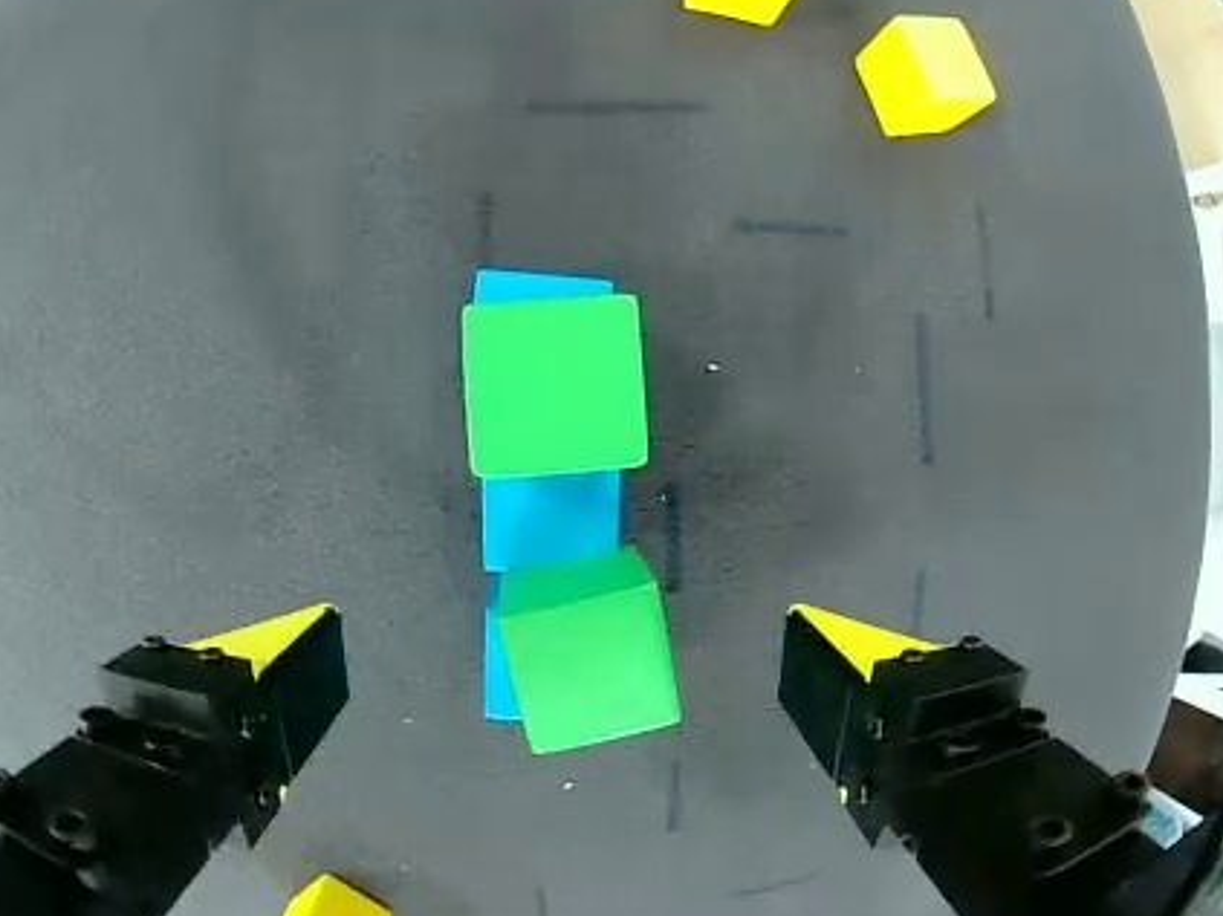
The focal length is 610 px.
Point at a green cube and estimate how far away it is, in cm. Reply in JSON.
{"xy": [550, 365], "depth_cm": 10.1}
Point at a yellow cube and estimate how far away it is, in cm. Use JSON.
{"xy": [923, 73], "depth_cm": 13.8}
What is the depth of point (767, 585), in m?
0.164
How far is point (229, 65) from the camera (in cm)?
15.2
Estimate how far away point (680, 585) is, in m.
0.162
